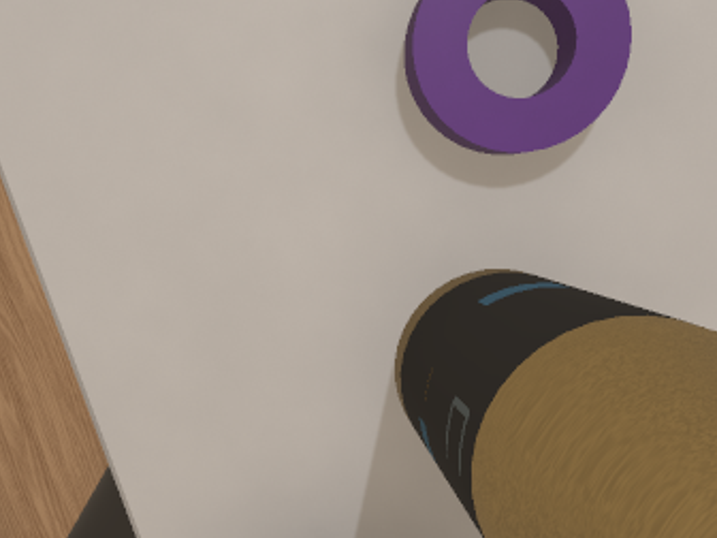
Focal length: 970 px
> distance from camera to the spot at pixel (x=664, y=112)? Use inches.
Approx. 12.8 inches
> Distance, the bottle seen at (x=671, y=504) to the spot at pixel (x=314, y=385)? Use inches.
Approx. 7.1 inches
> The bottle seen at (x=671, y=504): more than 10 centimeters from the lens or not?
Yes
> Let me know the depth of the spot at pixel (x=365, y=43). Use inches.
Approx. 12.4 inches
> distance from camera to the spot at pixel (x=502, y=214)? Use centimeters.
Approx. 32.4 centimeters
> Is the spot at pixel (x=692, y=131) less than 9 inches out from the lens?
No
